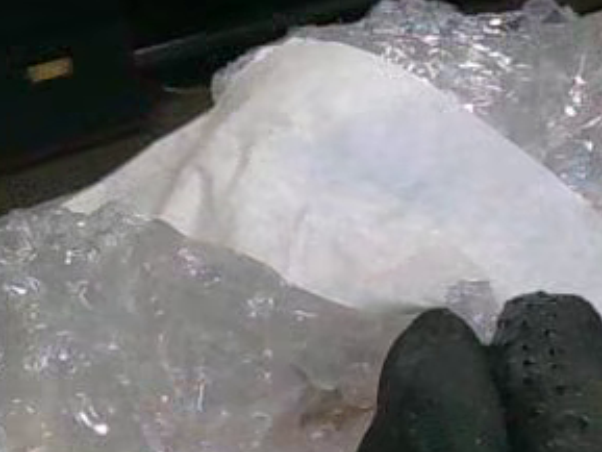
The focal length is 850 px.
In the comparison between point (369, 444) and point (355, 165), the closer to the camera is point (369, 444).
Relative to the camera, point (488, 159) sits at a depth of 12.1 centimetres.
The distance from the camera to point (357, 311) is 10.4 centimetres.
